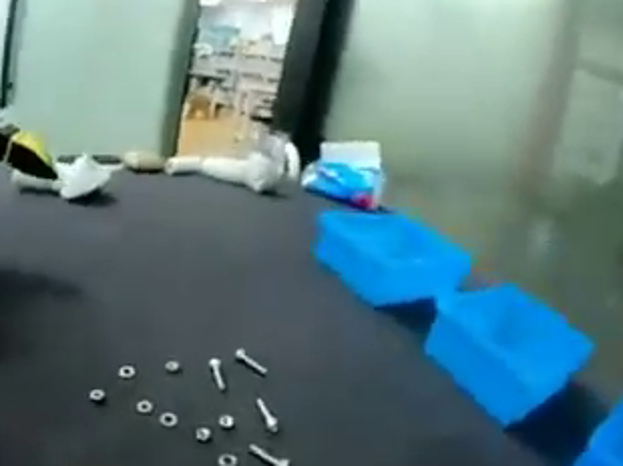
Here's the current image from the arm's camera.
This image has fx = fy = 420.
<question>what depth is the point at column 264, row 374 at</question>
<answer>about 11.0 in</answer>
<question>From where this photo was taken, how far away is the point at column 258, row 262?</question>
<answer>about 17.4 in</answer>
<question>Now determine: the point at column 143, row 165 or the point at column 49, row 318, which is farther from the camera?</question>
<answer>the point at column 143, row 165</answer>
<question>What's the camera depth reading for the point at column 543, row 89?</question>
<answer>about 20.7 in</answer>
<question>Which is nearer in depth, the point at column 459, row 45 or the point at column 23, row 260?</question>
<answer>the point at column 23, row 260</answer>
<question>Distance, the point at column 143, row 165 to the point at column 49, row 318?</question>
<answer>about 16.6 in</answer>
